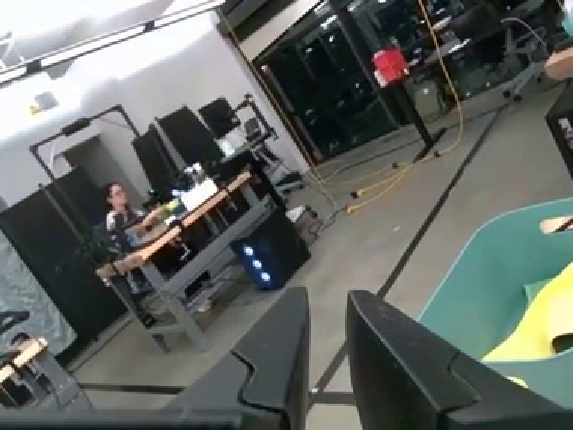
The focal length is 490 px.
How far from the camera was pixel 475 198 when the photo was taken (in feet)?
10.468

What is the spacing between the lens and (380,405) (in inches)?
3.11

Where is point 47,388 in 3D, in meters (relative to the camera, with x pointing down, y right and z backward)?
(0.984, -1.354, -2.730)

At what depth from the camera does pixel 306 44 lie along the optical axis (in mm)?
5428

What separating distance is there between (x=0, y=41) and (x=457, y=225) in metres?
3.738

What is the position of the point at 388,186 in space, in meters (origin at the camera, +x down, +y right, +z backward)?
(-0.264, 0.948, -4.552)

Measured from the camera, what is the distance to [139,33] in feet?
15.659

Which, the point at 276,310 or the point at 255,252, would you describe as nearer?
the point at 276,310

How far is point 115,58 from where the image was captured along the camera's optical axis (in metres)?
5.120

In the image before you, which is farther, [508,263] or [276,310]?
[508,263]

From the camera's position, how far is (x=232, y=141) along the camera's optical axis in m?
4.590

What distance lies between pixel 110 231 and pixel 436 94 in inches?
128.32

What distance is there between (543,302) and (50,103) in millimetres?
5123

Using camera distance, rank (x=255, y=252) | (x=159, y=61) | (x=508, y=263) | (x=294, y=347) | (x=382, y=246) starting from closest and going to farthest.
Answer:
(x=294, y=347) < (x=508, y=263) < (x=382, y=246) < (x=255, y=252) < (x=159, y=61)

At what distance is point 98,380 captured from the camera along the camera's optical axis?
14.324 ft

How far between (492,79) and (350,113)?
5.167 feet

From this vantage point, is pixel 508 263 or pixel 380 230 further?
pixel 380 230

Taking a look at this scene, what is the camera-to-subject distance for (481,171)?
3.542 metres

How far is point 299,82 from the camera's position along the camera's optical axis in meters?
5.628

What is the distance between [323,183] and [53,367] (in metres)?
3.700

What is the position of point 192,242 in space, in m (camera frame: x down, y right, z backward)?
(0.220, -0.754, -3.921)

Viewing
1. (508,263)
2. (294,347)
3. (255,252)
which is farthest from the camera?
(255,252)

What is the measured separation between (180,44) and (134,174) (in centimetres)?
162.6
